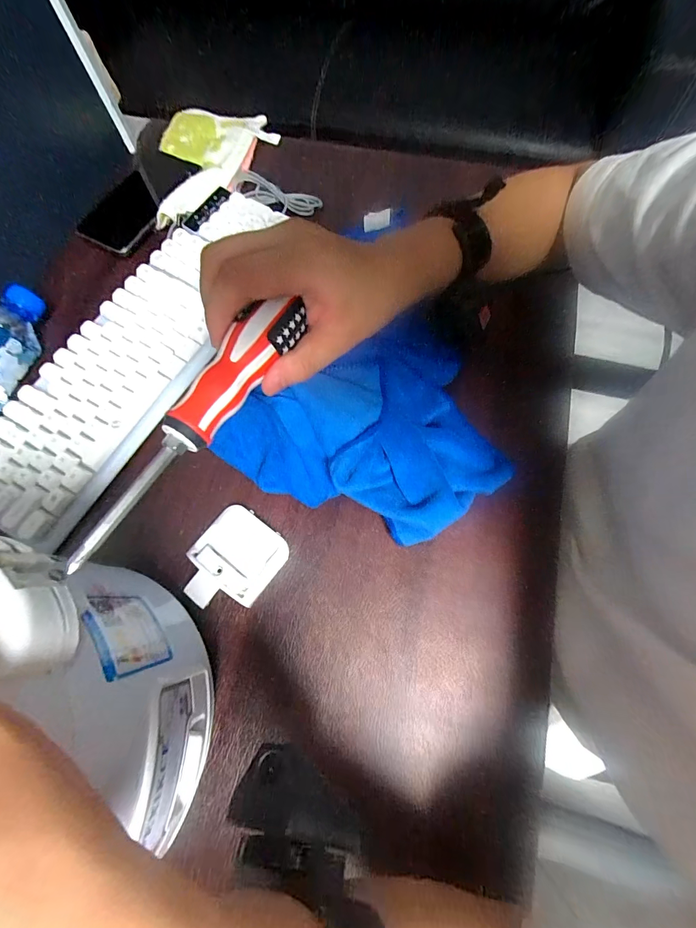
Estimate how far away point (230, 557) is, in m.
0.307
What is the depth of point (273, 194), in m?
0.454
